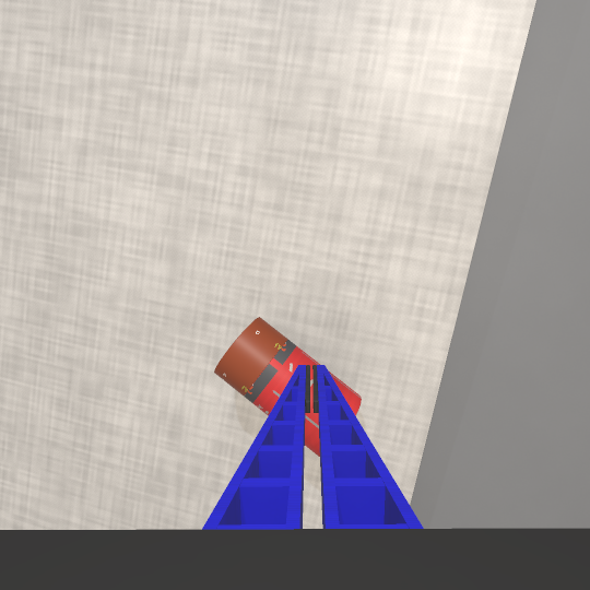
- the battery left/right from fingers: 1.7 cm left
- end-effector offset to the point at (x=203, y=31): 5.2 cm left, 15.2 cm up, 5.1 cm forward
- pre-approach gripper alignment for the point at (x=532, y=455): 10.7 cm right, 4.9 cm down
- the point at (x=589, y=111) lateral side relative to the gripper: right
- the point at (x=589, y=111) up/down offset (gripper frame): 10.7 cm up
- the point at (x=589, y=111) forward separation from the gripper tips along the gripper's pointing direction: 2.5 cm
